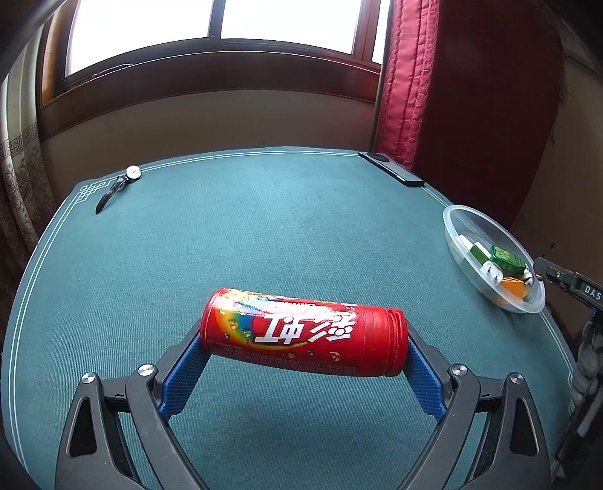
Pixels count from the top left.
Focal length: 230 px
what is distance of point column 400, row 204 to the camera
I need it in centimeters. Maybe 35.2 centimeters.
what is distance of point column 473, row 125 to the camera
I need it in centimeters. Maybe 46.8 centimeters.
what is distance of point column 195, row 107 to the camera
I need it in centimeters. Maybe 45.4 centimeters.
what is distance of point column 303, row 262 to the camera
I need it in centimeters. Maybe 22.4 centimeters.
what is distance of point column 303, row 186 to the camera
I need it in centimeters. Maybe 33.7 centimeters.
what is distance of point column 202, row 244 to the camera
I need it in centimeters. Maybe 22.3 centimeters.
